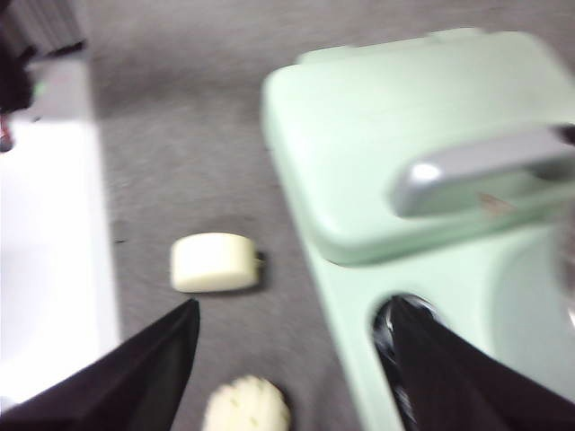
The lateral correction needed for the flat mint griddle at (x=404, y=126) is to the right.
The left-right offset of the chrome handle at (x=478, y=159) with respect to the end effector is 10.7 centimetres to the right.
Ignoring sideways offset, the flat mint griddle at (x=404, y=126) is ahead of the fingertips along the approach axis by 19.6 centimetres.
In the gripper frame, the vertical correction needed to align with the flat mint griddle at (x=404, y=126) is 2.5 centimetres up.
